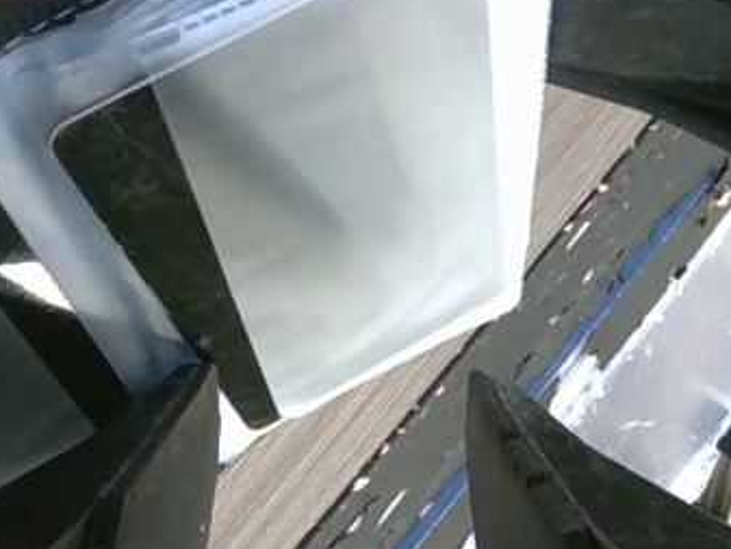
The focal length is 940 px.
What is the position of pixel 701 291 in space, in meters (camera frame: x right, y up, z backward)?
(0.142, -0.007, -0.396)

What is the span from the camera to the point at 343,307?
154 mm

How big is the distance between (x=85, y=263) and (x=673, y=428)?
1.547 feet

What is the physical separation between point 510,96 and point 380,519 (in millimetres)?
160

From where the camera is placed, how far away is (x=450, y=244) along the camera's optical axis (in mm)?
157

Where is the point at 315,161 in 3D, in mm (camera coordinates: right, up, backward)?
(-7, 15, -126)

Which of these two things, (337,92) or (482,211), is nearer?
(337,92)

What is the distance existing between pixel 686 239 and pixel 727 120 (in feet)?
0.64

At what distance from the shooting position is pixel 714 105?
0.459ft

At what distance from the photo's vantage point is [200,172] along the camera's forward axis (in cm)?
11.6

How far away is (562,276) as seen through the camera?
0.874 ft

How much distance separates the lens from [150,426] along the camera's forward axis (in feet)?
0.36

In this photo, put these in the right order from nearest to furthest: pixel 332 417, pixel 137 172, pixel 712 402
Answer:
1. pixel 137 172
2. pixel 332 417
3. pixel 712 402

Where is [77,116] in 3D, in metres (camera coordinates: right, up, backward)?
(-0.031, 0.017, -0.101)

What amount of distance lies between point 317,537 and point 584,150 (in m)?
0.12

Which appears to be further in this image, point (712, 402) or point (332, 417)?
point (712, 402)

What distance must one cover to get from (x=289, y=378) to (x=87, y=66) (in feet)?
0.25

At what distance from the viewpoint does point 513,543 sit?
0.330ft

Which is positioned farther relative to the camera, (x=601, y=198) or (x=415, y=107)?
(x=601, y=198)

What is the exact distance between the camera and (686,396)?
50.4 cm

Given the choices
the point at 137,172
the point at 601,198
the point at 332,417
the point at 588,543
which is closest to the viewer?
the point at 588,543

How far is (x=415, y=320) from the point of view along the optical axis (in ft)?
0.56
